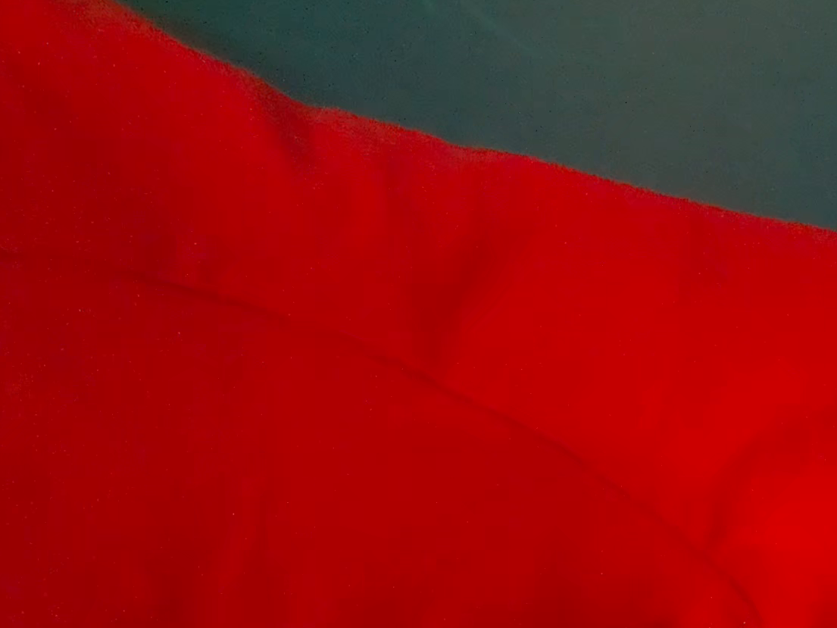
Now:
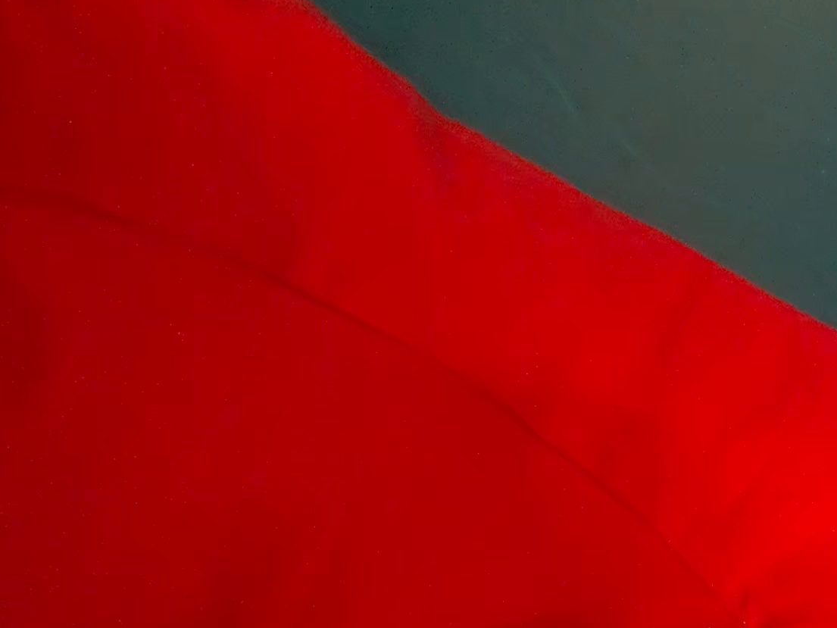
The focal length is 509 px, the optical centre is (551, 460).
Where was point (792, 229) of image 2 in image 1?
[675, 70]
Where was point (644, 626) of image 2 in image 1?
[526, 476]
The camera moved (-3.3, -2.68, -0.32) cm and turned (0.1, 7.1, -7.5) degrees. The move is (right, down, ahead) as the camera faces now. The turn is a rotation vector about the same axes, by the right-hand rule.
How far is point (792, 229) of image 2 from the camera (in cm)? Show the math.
Match in image 1: (675, 70)
Lens distortion: small, but non-square pixels can throw off triangulation
Estimated depth ≈ 12.0 cm
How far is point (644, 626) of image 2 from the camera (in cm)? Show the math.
Match in image 1: (526, 476)
Lens distortion: small, but non-square pixels can throw off triangulation
Estimated depth ≈ 9.3 cm
